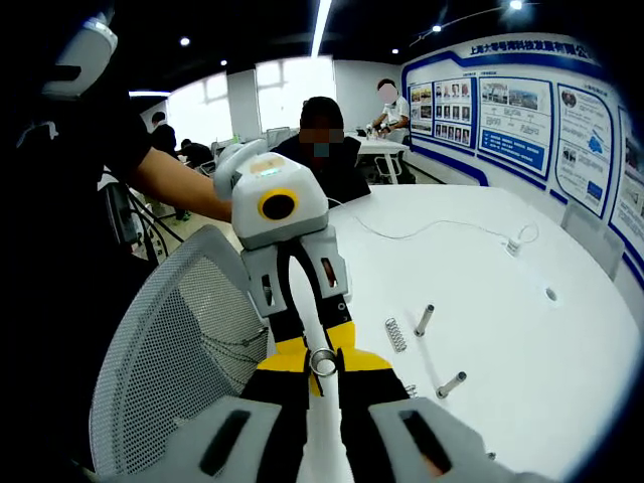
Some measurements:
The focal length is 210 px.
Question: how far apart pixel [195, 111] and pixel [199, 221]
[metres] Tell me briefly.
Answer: It comes to 2.97 m.

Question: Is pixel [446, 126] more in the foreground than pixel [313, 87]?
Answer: yes

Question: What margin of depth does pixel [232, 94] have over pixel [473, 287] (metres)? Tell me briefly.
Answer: 3.01 m.

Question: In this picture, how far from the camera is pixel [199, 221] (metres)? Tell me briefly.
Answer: It's 2.66 m away.

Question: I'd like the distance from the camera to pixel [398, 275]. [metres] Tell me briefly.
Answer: The camera is 0.38 m from pixel [398, 275].

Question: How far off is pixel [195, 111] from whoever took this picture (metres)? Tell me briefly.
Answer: Close to 3.32 m.

